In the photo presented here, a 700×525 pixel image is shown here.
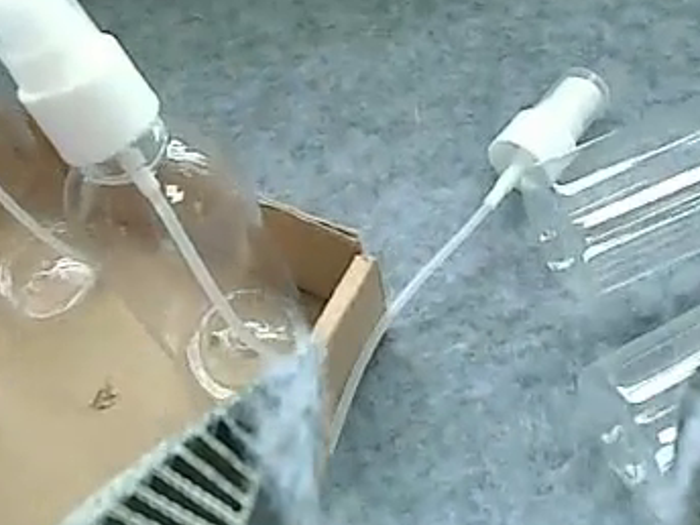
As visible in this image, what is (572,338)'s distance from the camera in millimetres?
256

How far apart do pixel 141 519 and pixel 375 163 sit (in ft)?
0.697

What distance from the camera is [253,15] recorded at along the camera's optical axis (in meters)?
0.341

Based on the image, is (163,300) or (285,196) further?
(285,196)

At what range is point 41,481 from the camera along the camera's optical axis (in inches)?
10.51

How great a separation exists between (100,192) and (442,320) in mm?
112

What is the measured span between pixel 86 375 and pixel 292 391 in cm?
18.4

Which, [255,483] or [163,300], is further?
[163,300]

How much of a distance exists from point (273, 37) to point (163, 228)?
150 millimetres

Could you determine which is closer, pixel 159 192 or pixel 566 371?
pixel 159 192

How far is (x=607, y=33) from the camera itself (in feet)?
0.999

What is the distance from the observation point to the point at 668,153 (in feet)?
0.910

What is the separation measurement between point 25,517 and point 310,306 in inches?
3.94

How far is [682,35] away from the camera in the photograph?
29.8 centimetres

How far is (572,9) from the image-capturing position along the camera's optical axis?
0.313 m

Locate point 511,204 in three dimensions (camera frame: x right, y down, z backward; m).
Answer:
(0.050, -0.018, -0.280)

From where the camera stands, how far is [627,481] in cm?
23.5

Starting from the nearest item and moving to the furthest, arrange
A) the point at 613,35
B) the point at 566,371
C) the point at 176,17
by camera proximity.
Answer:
1. the point at 566,371
2. the point at 613,35
3. the point at 176,17

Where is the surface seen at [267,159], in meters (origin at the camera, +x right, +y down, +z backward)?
(-0.028, -0.034, -0.307)

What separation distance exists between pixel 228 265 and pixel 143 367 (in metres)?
0.070

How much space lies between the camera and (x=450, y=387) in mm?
257

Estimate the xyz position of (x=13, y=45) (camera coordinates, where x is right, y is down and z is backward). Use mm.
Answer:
(-62, -40, -169)

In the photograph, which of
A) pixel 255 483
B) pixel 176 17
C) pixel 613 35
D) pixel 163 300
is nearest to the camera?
pixel 255 483
